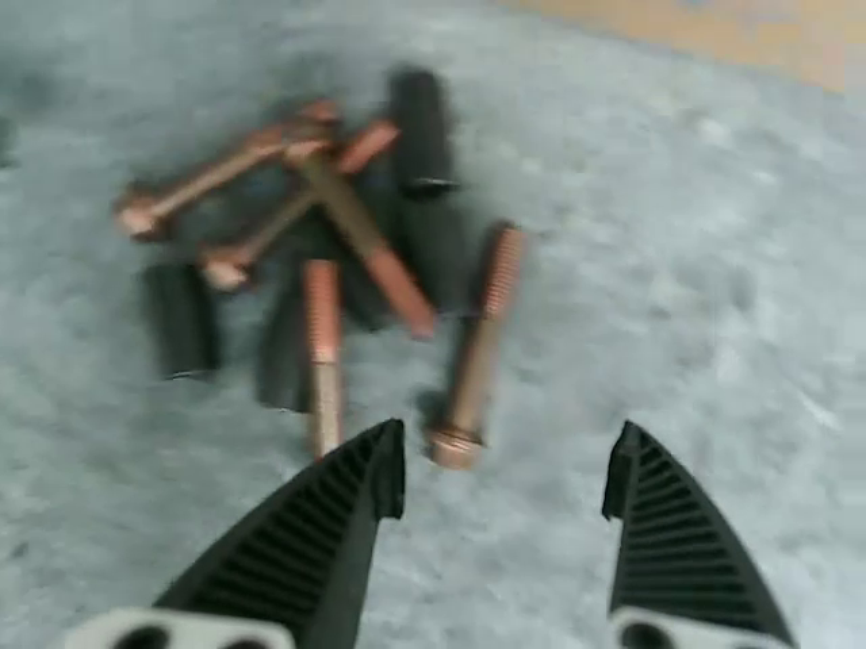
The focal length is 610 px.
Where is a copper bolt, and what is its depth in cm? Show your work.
Location: (455, 442)
Edge pixels: (445, 467), (523, 246)
Apparent size = sqrt((523 - 445)**2 + (467 - 246)**2) = 234 px
Real size ~ 7.1 cm
Depth = focal length * real size / apparent size = 610 * 7.1 / 234 = 18.5 cm
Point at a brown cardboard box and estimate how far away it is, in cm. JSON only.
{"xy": [809, 41], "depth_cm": 18.1}
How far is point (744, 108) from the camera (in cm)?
18.8
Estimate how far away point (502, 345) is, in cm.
18.9
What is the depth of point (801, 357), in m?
0.185
